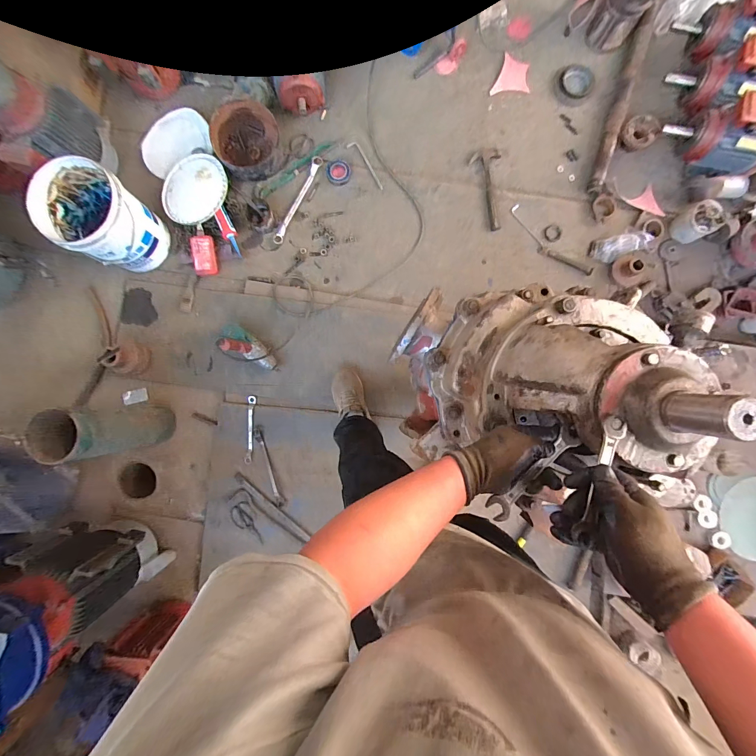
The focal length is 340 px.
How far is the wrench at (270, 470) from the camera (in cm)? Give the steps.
Edges: (255, 426), (282, 505)
True size parallel to the image plane: about 32.8 cm
Size in the image = sqrt((282 - 255)^2 + (505 - 426)^2) = 83 px
Distance from the camera = focal length * true size / size in the image = 340 * 32.8 / 83 = 134.4 cm
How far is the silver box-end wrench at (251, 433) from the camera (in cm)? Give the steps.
Edges: (252, 395), (249, 463)
True size parallel to the image plane: about 27.0 cm
Size in the image = sqrt((252 - 249)^2 + (463 - 395)^2) = 68 px
Distance from the camera = focal length * true size / size in the image = 340 * 27.0 / 68 = 135.0 cm
